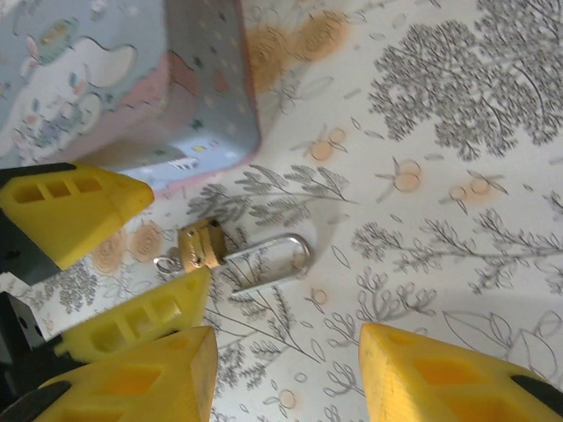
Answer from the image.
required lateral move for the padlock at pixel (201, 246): Left.
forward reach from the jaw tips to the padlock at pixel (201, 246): 0.102 metres.
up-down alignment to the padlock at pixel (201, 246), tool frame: Down 0.031 metres.
